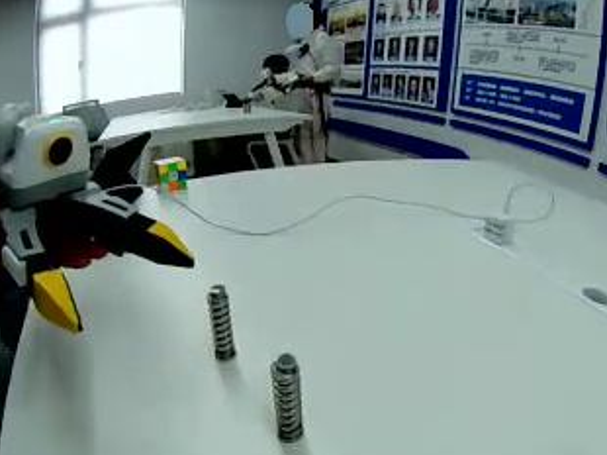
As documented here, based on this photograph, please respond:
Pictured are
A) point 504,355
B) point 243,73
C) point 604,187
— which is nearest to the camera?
point 504,355

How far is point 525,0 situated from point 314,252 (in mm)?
2461

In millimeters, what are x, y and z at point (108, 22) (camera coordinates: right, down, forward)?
(-2002, -2209, 3565)

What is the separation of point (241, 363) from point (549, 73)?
2.427 meters

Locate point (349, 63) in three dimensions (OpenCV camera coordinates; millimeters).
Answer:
(409, -1663, 3928)

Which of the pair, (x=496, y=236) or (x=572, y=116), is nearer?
(x=496, y=236)

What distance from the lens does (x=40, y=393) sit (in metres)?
0.255

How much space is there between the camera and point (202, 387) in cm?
26.4

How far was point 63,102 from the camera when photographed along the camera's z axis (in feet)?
11.954

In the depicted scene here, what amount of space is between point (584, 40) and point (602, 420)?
2290mm

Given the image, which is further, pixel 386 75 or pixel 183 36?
pixel 183 36

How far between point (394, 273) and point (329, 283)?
0.073 meters

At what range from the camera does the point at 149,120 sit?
262.6 centimetres

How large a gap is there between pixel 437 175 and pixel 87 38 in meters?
4.106

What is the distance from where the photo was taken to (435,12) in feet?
8.953

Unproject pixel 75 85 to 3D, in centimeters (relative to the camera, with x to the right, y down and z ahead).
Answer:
(-232.7, -158.2, 364.0)

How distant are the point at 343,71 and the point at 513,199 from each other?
3.638 m

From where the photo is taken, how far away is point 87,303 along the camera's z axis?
379 millimetres

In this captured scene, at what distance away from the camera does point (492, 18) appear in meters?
2.267

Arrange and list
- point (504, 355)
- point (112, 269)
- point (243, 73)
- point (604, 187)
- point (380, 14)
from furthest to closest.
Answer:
point (243, 73), point (380, 14), point (604, 187), point (112, 269), point (504, 355)

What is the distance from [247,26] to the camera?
417.6cm

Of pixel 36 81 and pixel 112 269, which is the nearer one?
pixel 112 269

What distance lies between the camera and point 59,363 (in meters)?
0.288
